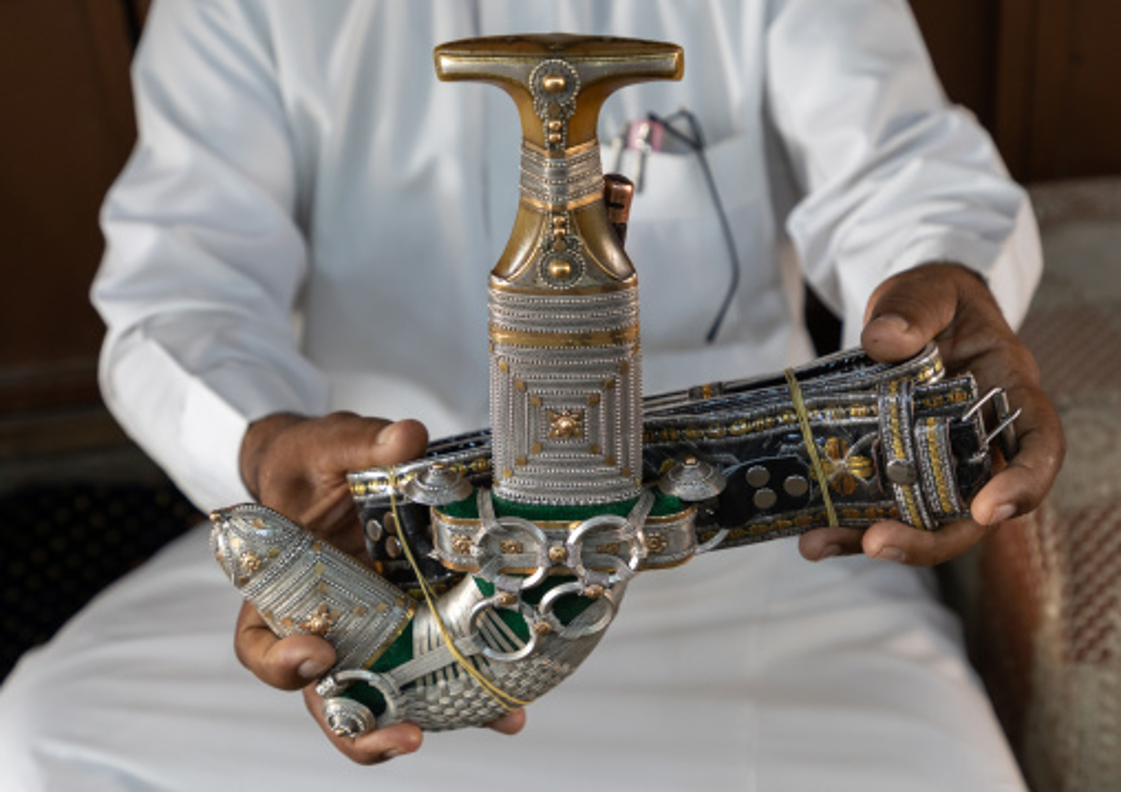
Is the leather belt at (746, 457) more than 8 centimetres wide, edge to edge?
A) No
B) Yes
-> A
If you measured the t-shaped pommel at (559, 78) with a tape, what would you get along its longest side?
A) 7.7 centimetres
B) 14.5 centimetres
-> A
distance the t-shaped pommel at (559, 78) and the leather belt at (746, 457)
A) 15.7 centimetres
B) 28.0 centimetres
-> A
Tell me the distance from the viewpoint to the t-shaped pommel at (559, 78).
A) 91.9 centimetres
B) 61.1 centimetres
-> B
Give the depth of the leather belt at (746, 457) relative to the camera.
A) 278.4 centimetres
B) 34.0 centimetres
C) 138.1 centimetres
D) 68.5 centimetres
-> D
